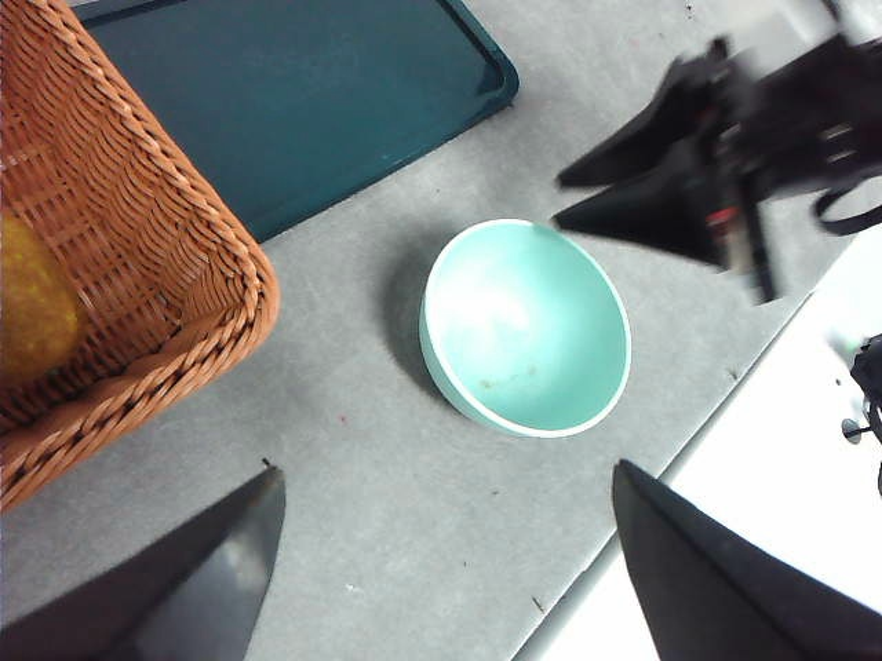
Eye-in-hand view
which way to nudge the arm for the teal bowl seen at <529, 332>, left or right Going by the photo, right.
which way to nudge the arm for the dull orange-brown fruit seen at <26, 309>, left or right Going by the photo, left.
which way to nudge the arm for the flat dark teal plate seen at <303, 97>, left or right Going by the photo, left.
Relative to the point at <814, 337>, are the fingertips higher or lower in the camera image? In the camera image, the fingertips appear lower than the point at <814, 337>.
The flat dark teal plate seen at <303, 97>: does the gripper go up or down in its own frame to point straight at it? It's up in the gripper's frame.
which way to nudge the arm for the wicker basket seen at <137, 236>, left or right Going by the photo, left.
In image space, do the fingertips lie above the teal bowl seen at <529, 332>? No.
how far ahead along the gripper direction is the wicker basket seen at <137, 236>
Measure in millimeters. 187 mm forward.
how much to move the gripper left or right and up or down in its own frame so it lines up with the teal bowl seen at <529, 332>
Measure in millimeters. It's 48 mm right and 66 mm down.
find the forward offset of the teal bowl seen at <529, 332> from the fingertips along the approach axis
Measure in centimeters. 26.0 cm.
